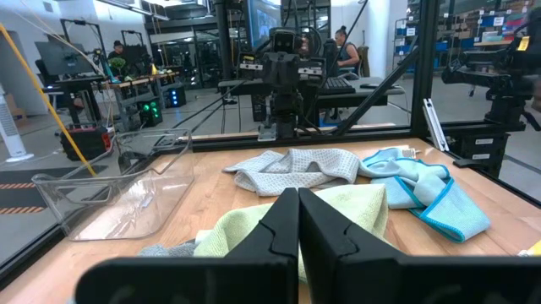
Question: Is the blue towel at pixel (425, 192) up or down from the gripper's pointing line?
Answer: down

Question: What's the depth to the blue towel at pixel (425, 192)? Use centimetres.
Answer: 39.6 cm

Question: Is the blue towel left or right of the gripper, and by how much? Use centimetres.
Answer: 21.1 cm right

